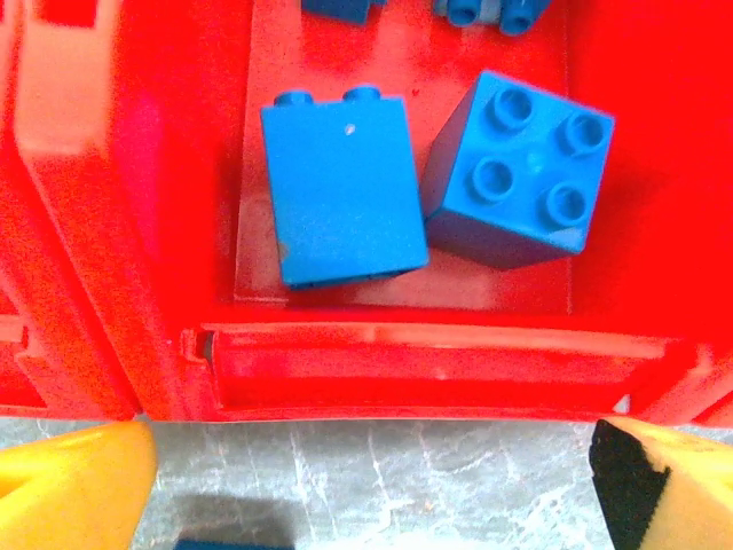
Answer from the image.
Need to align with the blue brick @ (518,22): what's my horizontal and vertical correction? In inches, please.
Right by 1.8in, up by 3.2in.
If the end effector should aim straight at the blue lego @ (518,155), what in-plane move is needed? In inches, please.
Right by 1.2in, up by 2.1in.
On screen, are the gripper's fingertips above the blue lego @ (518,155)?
No.
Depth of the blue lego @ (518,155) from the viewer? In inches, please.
3.7in.
